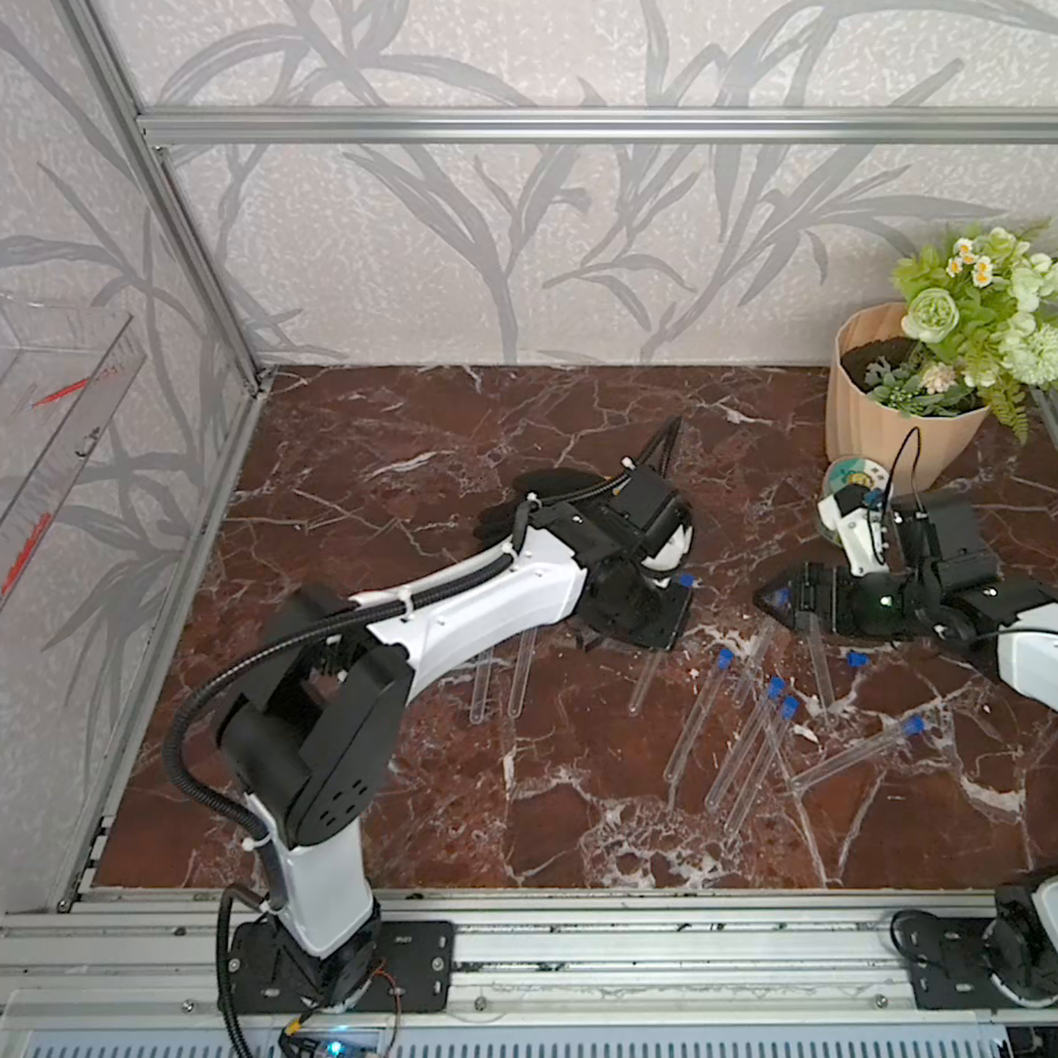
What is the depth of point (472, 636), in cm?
54.7
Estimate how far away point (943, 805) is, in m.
0.85
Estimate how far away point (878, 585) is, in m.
0.76
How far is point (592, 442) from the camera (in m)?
1.15
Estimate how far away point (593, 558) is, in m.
0.63
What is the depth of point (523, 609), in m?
0.59
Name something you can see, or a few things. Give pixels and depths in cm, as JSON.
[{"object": "green white artificial flowers", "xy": [973, 347], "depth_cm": 88.2}]
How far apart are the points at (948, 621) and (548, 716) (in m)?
0.44
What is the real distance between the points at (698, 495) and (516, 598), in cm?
54.7
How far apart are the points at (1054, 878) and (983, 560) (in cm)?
25.4
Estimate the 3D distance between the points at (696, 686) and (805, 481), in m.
0.33
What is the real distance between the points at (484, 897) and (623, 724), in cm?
21.2
